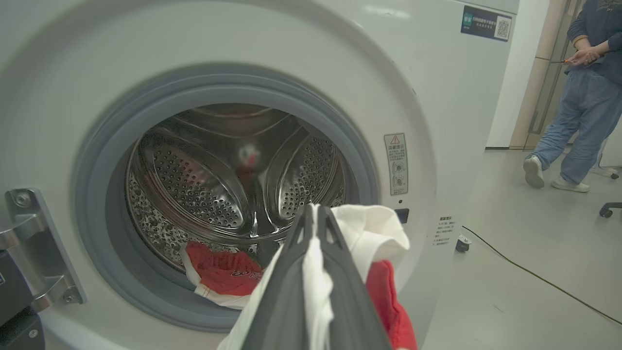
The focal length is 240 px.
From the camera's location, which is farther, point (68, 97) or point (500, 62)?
point (500, 62)

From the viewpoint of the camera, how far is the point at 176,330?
29.4cm

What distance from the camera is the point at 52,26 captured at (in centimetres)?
15.2

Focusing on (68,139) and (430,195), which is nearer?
(68,139)

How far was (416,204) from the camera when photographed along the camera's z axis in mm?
292

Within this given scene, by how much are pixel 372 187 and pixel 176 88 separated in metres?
0.219

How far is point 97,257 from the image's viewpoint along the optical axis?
238mm

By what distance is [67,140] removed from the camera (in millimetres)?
192

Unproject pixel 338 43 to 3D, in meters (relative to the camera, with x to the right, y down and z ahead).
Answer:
(0.025, -0.123, 0.203)

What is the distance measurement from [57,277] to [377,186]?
35.6 centimetres

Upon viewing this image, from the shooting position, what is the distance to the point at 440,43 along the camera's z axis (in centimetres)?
22.3

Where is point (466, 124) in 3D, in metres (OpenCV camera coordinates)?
(0.173, -0.068, 0.258)

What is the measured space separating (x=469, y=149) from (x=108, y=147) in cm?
37.2

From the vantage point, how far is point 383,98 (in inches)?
9.22

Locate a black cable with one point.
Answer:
[536,275]

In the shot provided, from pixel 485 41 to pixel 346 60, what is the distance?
152 mm

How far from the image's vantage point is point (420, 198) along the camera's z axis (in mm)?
286
